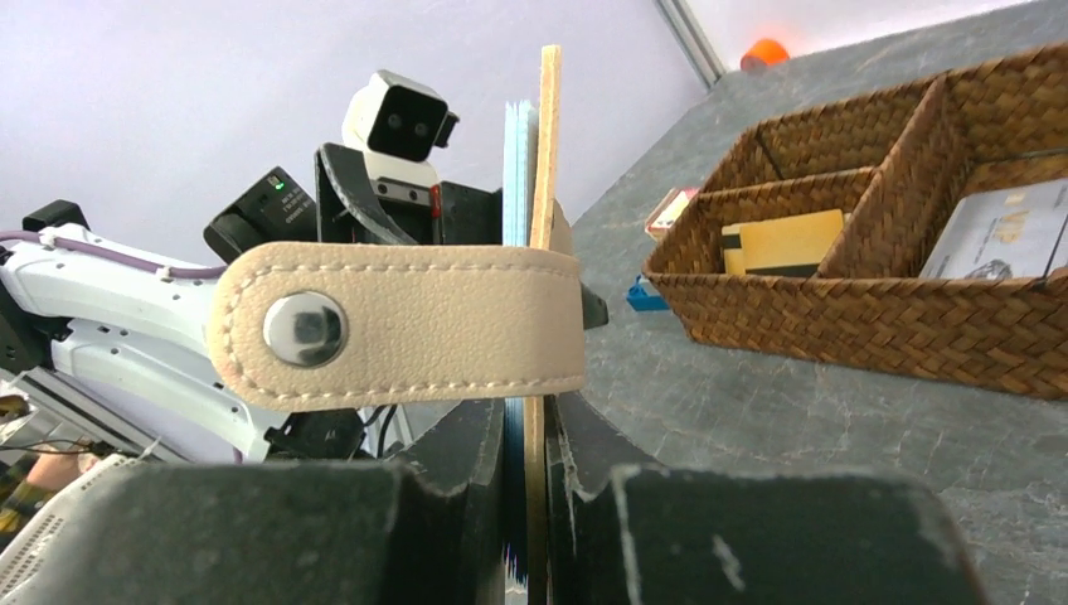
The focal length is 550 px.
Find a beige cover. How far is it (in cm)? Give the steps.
Location: (461, 311)
Edges: (207, 344), (580, 297)
Apparent span = sqrt((580 - 207)^2 + (344 - 297)^2) = 376 px
True span: about 5.3 cm
Distance = focal length * true span / apparent span = 550 * 5.3 / 376 = 7.8 cm
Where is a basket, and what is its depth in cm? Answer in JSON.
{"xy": [972, 333], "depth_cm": 25.4}
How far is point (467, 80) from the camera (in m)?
0.793
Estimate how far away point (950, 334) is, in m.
0.263
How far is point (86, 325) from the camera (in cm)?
44.7
